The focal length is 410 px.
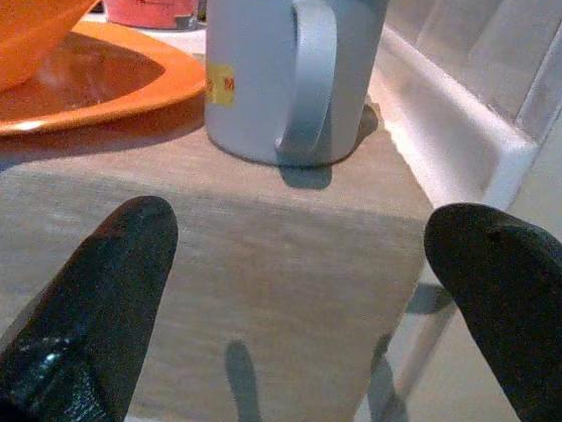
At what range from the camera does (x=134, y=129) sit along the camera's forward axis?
0.194 metres

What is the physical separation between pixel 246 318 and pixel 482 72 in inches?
6.46

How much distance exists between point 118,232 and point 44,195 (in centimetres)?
10.1

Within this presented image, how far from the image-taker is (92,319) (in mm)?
61

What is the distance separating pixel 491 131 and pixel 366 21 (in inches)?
2.64

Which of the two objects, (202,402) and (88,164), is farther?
(202,402)

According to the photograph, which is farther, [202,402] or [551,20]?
[202,402]

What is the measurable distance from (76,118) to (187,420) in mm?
210

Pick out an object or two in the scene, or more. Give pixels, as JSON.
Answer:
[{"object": "mug", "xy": [295, 70]}]

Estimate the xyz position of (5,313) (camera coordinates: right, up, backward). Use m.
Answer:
(-0.141, -0.052, -0.207)

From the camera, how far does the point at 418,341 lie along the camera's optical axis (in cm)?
20.4

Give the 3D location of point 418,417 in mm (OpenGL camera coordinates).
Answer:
(80, -121, -244)

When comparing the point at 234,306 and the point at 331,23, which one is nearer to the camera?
the point at 331,23

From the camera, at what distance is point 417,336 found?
0.201 m

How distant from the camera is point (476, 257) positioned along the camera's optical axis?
0.280 feet

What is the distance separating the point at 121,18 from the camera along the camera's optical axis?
1.397ft

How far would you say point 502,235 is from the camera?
3.09 inches

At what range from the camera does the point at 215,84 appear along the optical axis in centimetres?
17.4
